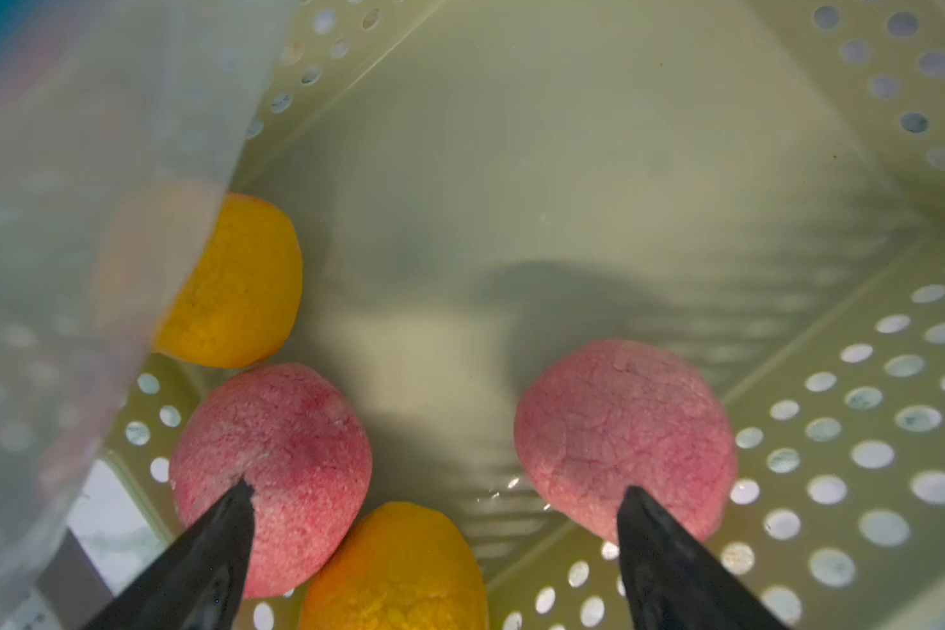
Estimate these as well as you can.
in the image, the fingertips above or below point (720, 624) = above
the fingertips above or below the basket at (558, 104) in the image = below
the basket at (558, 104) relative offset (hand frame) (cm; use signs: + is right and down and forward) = 5, -6, 12
